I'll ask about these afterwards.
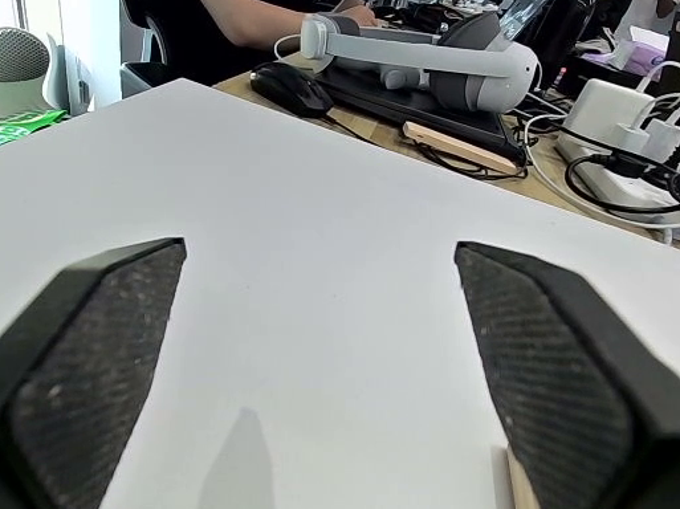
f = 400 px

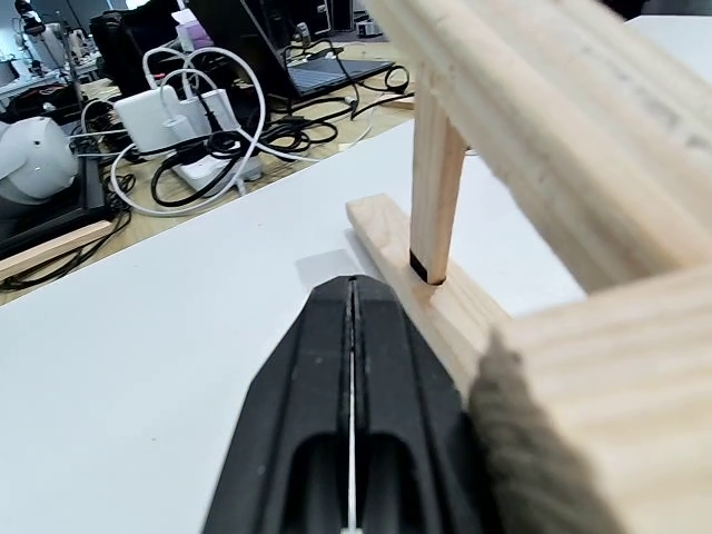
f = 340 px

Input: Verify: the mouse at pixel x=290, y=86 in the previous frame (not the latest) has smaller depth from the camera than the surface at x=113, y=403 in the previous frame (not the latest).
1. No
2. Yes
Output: 1
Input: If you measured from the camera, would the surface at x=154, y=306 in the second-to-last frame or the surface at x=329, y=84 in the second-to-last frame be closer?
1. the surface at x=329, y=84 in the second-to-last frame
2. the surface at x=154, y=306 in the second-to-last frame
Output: 2
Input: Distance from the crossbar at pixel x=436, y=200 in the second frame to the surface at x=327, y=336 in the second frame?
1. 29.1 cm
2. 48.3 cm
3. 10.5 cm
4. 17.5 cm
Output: 3
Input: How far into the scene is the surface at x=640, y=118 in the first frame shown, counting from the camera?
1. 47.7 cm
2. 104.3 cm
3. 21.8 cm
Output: 1
